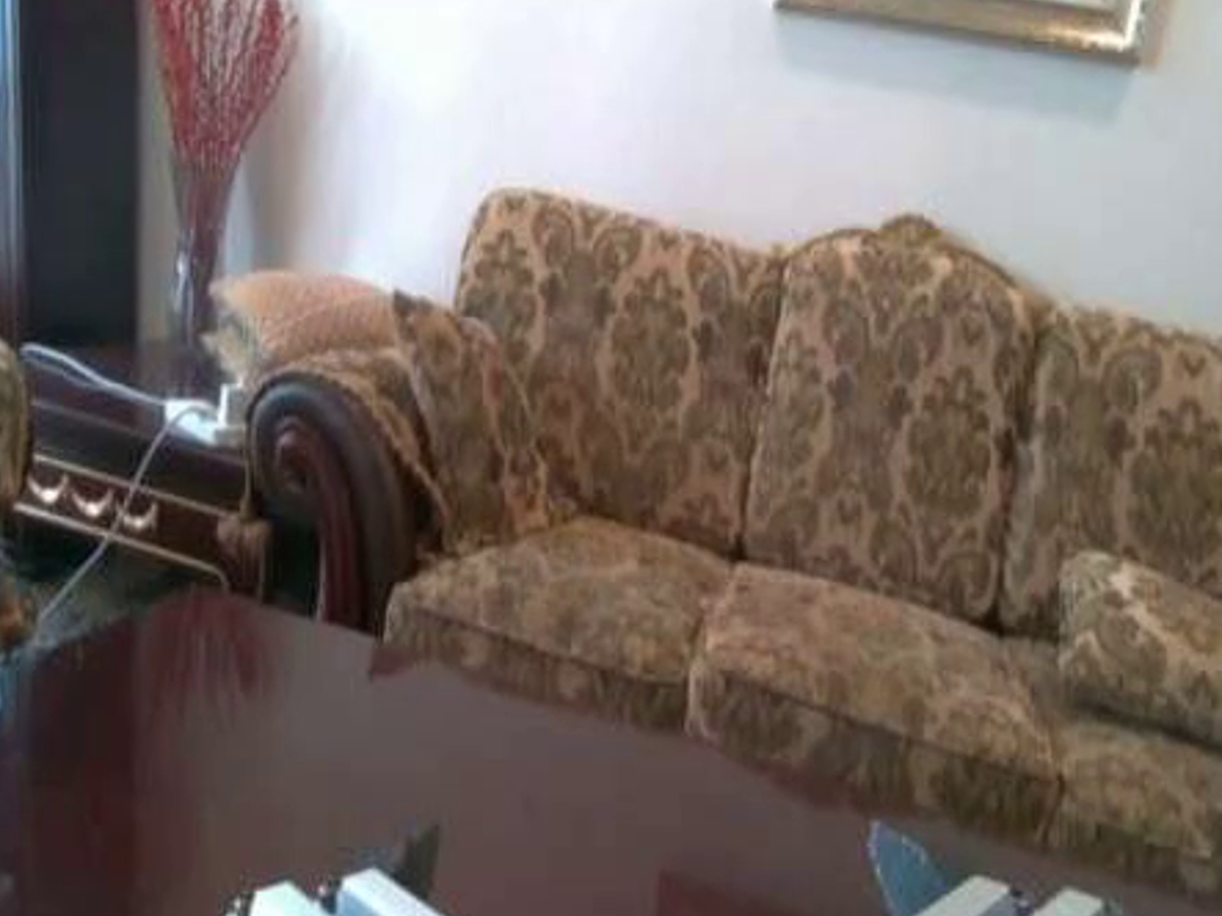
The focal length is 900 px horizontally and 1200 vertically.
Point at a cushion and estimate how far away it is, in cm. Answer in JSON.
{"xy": [828, 682], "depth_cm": 140.7}
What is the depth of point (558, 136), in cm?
233.6
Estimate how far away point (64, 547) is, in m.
1.92
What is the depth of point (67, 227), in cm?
245.1
